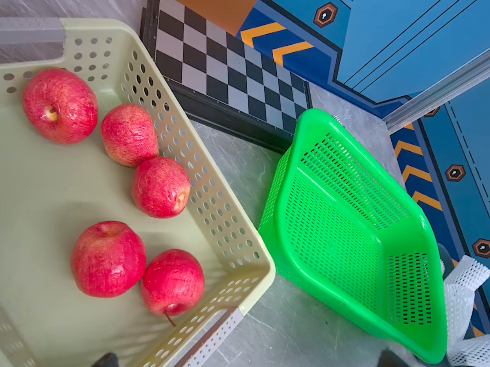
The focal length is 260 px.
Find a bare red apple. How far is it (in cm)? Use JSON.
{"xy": [60, 105], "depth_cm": 23.8}
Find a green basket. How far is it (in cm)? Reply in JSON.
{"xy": [346, 233], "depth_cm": 51.7}
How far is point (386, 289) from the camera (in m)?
0.523
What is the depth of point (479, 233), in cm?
67.2
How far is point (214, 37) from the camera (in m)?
0.412
